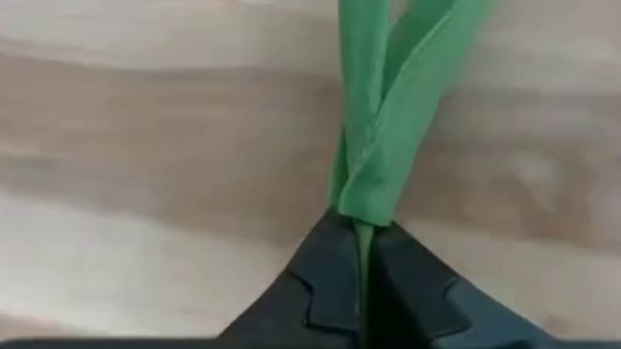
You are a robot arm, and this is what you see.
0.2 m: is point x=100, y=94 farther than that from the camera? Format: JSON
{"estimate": false}
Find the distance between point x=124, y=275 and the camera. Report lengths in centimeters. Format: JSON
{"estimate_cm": 13.5}
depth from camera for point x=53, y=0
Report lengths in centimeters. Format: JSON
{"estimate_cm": 12.7}
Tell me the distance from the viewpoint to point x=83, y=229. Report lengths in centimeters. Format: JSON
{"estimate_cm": 13.4}
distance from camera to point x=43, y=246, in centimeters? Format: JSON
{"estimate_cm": 13.6}
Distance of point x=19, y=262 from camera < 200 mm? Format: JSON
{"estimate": true}
